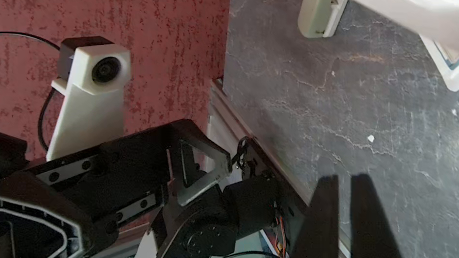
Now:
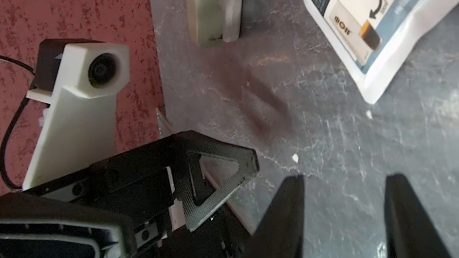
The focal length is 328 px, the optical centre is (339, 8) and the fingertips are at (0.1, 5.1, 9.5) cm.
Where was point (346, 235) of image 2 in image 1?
[410, 203]
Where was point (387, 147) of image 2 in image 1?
out of view
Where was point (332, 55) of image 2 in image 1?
[429, 63]
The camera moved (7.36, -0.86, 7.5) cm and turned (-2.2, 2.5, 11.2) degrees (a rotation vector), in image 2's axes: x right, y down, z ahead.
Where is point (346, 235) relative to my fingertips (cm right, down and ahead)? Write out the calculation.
Match in image 1: (410, 203)
Lens distortion: small
With the camera's turn undone = (410, 203) rotated by (2.2, -2.5, -11.2) degrees = (428, 169)
Disparity in x = 428 − 346 = 82 px
Pixels from centre = 428 − 339 = 89 px
Depth = (focal length × move right − pixels from centre × move ahead) ÷ disparity = (328 × 7.36 − 89 × 7.5) ÷ 82 = (2414.08 − 667.5) ÷ 82 = 1746.58 ÷ 82 = 21.3 cm
Right of the camera ≈ 0.5 cm
Down from the camera ≈ 13.8 cm
Offset = (right, down, depth) − fingertips = (0.5, 13.8, 21.3) − (0.1, 5.1, 9.5) = (0.4, 8.7, 11.8) cm
Is that point where the fingertips would close? no
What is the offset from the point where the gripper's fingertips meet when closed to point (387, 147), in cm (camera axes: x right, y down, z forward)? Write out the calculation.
Match in image 1: out of view, so can't triangulate
Depth ≈ 18.0 cm
Right of the camera ≈ 2.7 cm
Down from the camera ≈ 7.1 cm
Offset = (right, down, depth) − fingertips = (2.7, 7.1, 18.0) − (0.1, 5.1, 9.5) = (2.6, 2.0, 8.5) cm
Is that point where the fingertips would close? no
